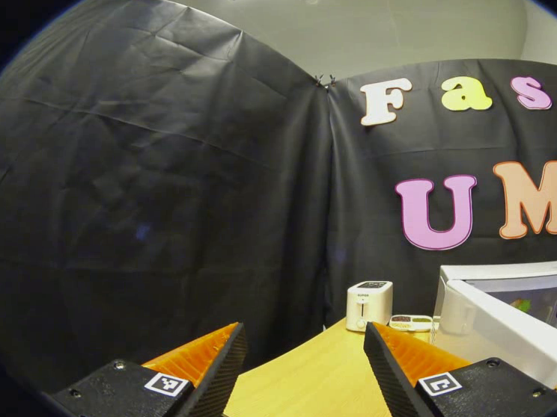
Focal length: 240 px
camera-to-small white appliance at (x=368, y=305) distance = 61.6 cm
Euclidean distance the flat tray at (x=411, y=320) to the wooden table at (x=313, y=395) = 50.8 cm
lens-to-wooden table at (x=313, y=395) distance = 29.8 cm
